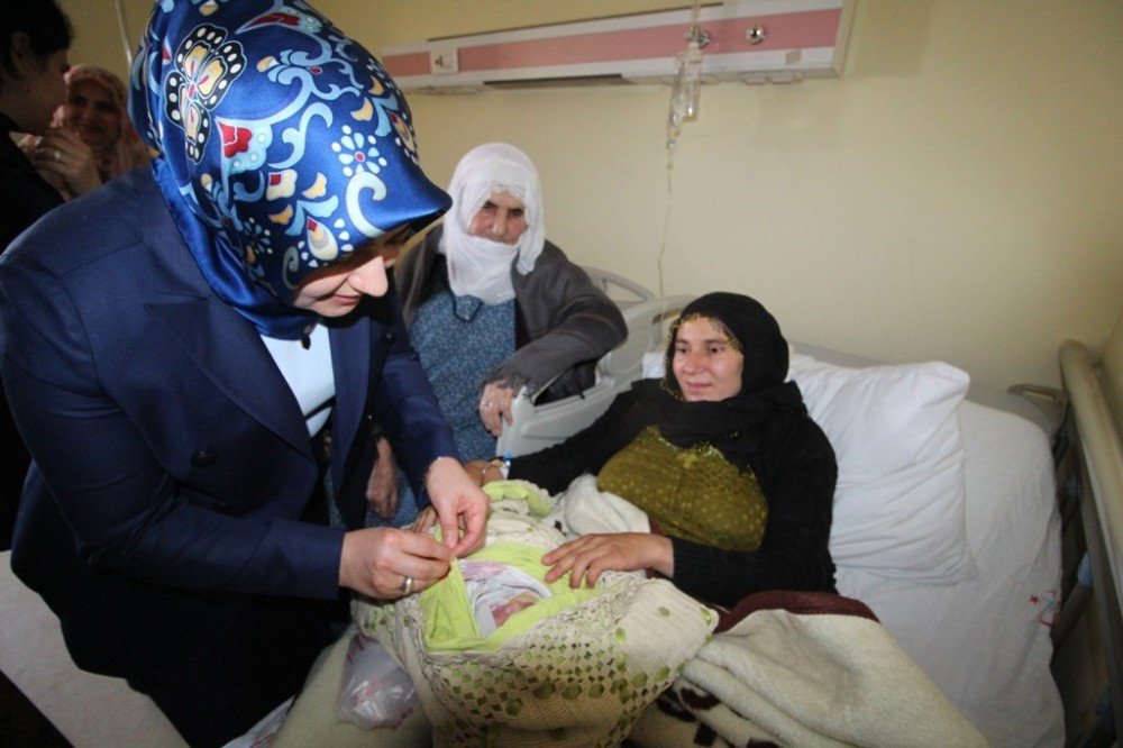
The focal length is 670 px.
the plastic bag at column 374, row 687 distance from lens: 1.0 m
farther item, the elderly woman in white headscarf at column 496, row 304 vs the white pillow at column 894, row 466: the elderly woman in white headscarf
the floral green patterned cloth at column 542, row 653 range from camera: 0.9 m
sensor-to-point column 986, row 146 distance: 1.4 m
point column 984, row 182 depth value: 1.4 m
